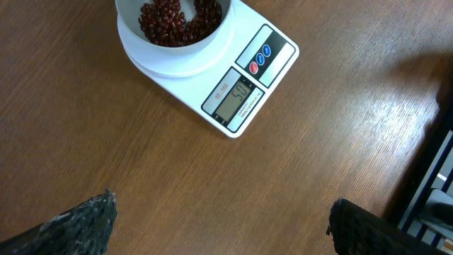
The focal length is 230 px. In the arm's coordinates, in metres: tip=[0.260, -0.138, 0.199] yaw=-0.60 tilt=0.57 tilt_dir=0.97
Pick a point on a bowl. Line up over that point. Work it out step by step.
Bowl: at (189, 49)
Spot straight below the gripper: (225, 171)
Offset right in the picture ~ -0.040 m
Offset up in the picture ~ 0.133 m
Picture right, in the arm's axes = (cos(yaw), sin(yaw)) = (cos(-0.60), sin(-0.60)) = (0.825, -0.565)
Picture up, in the arm's axes = (-sin(yaw), cos(yaw)) = (0.565, 0.825)
Move = offset right * picture right + offset up * picture up = -0.040 * (0.825, -0.565) + 0.133 * (0.565, 0.825) = (0.042, 0.132) m
Target = tip + move = (0.260, -0.138) + (0.042, 0.132) = (0.302, -0.006) m
Distance to move = sqrt(0.042**2 + 0.132**2) = 0.139 m
Lined up before the move (within 0.02 m)? 0.139 >= 0.02, so no
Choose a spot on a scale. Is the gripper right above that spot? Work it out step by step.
Scale: at (224, 78)
Spot straight below the gripper: (225, 171)
Offset right in the picture ~ -0.004 m
Offset up in the picture ~ 0.119 m
Picture right, in the arm's axes = (cos(yaw), sin(yaw)) = (cos(-0.60), sin(-0.60)) = (0.825, -0.565)
Picture up, in the arm's axes = (-sin(yaw), cos(yaw)) = (0.565, 0.825)
Move = offset right * picture right + offset up * picture up = -0.004 * (0.825, -0.565) + 0.119 * (0.565, 0.825) = (0.064, 0.100) m
Target = tip + move = (0.260, -0.138) + (0.064, 0.100) = (0.324, -0.038) m
Distance to move = sqrt(0.064**2 + 0.100**2) = 0.119 m
Lined up (within 0.02 m)? 0.119 >= 0.02, so no
